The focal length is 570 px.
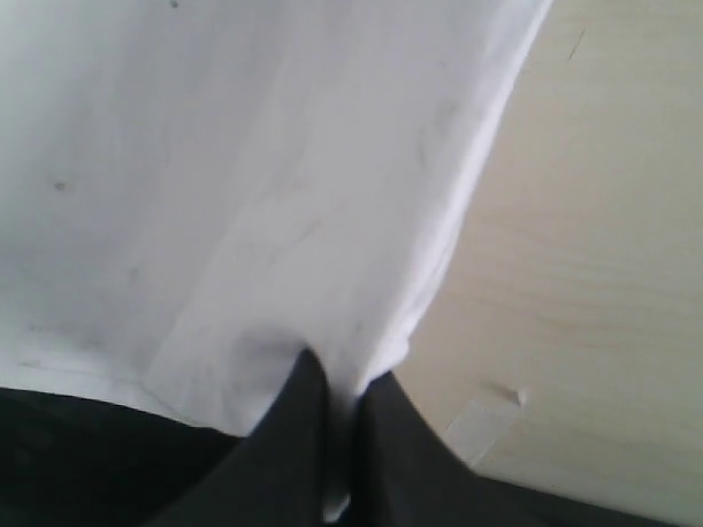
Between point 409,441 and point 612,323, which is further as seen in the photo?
point 612,323

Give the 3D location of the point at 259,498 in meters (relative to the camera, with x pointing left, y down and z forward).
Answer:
(0.011, 0.027, 0.067)

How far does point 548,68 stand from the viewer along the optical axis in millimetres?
251

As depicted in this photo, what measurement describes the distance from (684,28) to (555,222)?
0.09m

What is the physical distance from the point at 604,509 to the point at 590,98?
7.09 inches

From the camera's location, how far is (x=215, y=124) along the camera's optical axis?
0.893ft

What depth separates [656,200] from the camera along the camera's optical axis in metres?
0.24

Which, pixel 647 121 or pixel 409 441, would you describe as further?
pixel 647 121

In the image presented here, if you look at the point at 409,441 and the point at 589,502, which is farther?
the point at 589,502

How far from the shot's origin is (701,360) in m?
0.24

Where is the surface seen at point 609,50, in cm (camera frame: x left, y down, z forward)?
(-11.1, -9.2, 24.4)

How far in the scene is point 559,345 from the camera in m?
0.26

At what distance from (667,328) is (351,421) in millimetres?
194

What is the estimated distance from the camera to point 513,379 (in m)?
0.27

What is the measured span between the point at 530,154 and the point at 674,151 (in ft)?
0.18

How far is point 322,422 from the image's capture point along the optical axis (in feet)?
0.29

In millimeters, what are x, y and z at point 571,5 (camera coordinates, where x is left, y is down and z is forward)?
(-95, -112, 246)

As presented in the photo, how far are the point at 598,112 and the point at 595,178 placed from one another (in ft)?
0.09

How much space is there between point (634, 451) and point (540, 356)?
0.06m

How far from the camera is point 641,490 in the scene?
253mm

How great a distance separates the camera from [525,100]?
255 millimetres
